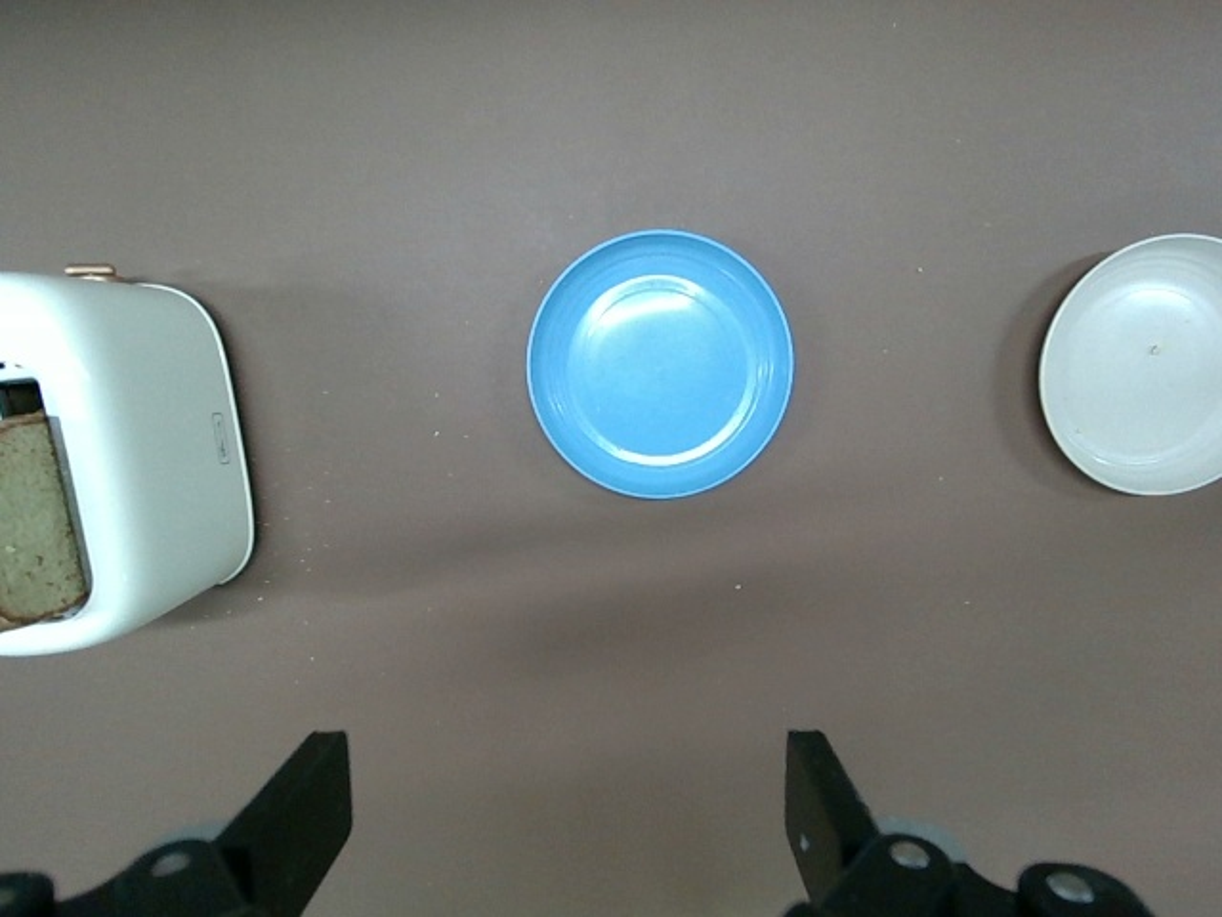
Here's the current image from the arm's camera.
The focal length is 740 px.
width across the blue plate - 7.8 inches
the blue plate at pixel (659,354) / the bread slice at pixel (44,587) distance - 16.2 inches
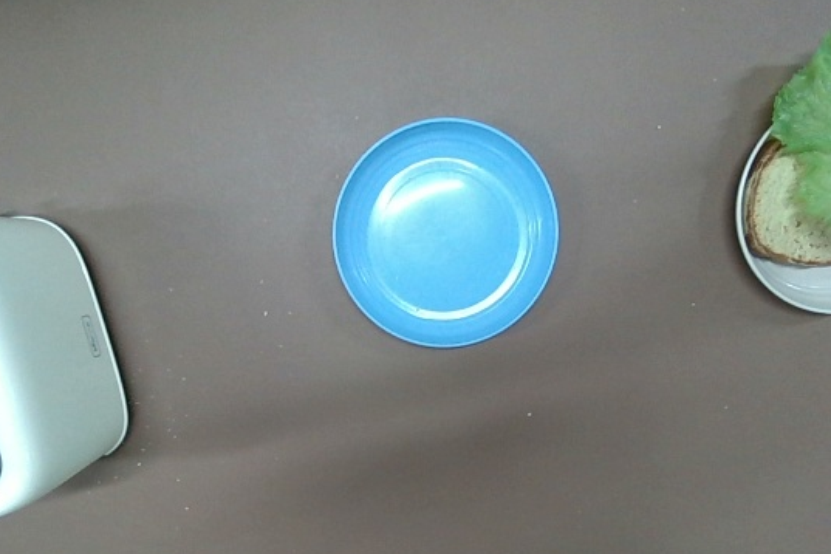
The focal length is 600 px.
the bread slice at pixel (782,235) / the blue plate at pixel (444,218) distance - 11.7 inches
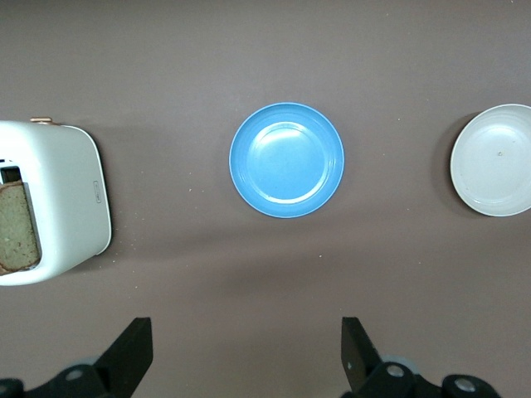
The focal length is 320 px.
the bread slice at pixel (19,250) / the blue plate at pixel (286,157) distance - 16.1 inches
